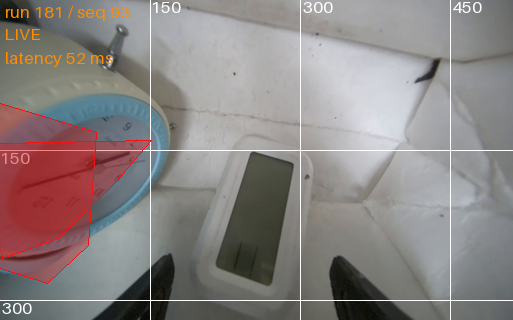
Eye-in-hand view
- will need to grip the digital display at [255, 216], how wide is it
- From the image, the width of the digital display at [255, 216] is estimated at 0.028 m.
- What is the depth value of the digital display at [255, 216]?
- The depth of the digital display at [255, 216] is 0.098 m.
